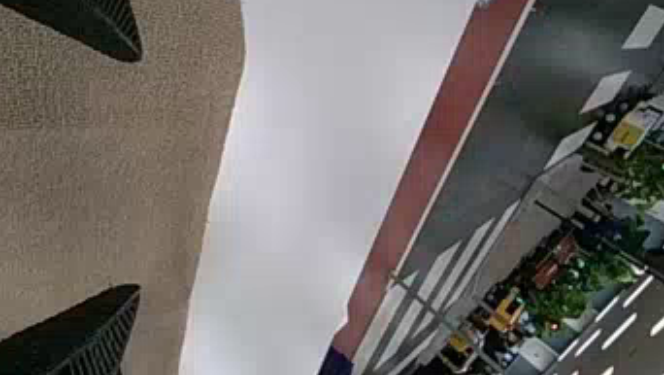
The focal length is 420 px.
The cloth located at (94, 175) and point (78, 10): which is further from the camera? Farther: the cloth located at (94, 175)
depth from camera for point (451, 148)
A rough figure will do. 3.2m or so.
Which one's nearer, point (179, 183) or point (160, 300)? Point (179, 183) is the nearer one.
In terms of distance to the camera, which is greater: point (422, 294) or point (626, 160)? I'd go with point (626, 160).
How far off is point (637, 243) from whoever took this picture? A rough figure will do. The depth is 6.2m.
